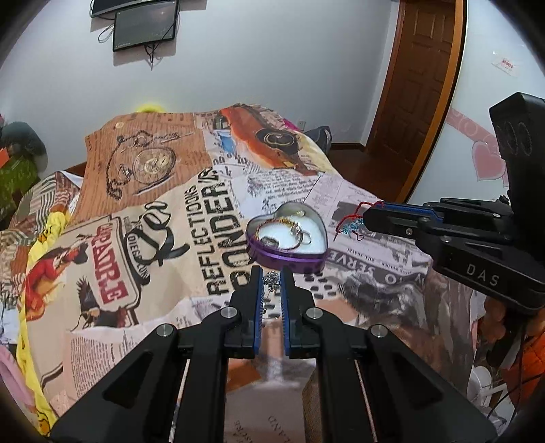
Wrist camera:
**Question:** From the camera, how far is the spot at pixel 204,99 (centimetres)?
**Answer:** ~119.9 centimeters

**Question:** Estimate the distance from the camera to the spot at pixel 122,158. Report lengths in centimetres.
**Answer:** ~44.5 centimeters

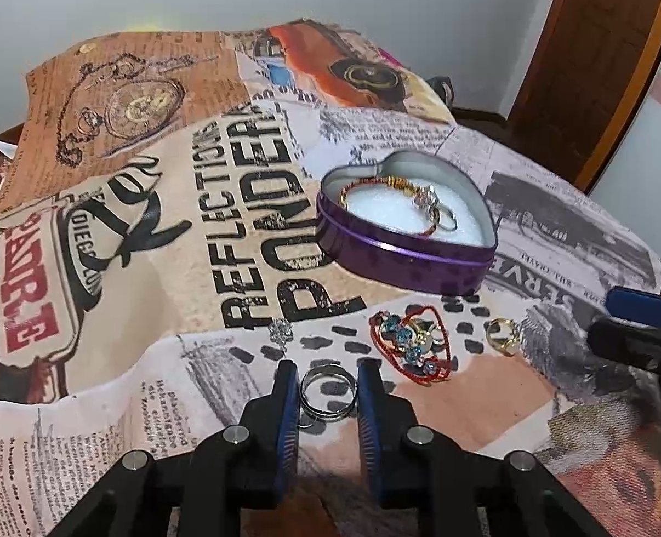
**Question:** From the camera, how far is the spot at pixel 281,255 (centimetres)?
**Answer:** ~17.9 centimeters

**Question:** Estimate the distance from the camera to the spot at pixel 496,428. Report lengths in centimetres.
**Answer:** ~11.4 centimeters

